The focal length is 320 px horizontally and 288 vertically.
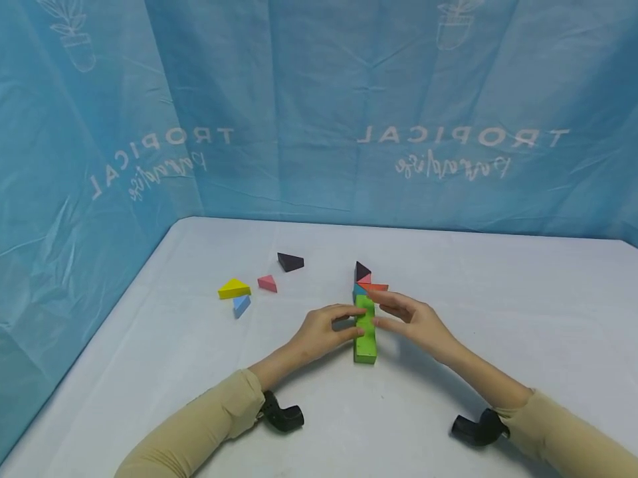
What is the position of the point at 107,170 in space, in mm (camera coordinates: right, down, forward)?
(-351, -126, 505)

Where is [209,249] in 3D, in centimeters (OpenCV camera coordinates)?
(-24.0, 2.6, 68.4)

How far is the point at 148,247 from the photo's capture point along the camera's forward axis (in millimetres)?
665

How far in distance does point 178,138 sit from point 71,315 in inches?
16.24

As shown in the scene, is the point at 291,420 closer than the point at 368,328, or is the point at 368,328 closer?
the point at 291,420

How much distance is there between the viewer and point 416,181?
718mm

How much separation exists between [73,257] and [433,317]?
519 mm

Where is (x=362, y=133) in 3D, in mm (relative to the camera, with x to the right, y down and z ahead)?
(86, -235, 651)

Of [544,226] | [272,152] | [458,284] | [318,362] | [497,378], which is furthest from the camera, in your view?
[544,226]

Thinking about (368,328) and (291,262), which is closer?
(368,328)

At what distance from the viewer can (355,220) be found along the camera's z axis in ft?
2.587

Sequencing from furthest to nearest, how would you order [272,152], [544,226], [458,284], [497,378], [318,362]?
[544,226] → [272,152] → [458,284] → [318,362] → [497,378]

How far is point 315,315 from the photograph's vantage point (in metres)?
0.489

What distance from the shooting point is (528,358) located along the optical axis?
50.0 cm

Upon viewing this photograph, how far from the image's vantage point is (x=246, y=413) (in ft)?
1.302

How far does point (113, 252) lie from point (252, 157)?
0.340m

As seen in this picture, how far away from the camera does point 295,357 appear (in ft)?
1.466

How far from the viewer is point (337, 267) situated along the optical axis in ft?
2.122

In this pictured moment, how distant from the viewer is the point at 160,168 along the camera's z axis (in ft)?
2.152

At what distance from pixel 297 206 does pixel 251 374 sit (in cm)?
45.5

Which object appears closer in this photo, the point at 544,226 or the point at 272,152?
the point at 272,152

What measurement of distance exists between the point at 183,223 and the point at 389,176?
50.0cm

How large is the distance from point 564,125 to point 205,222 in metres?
0.750
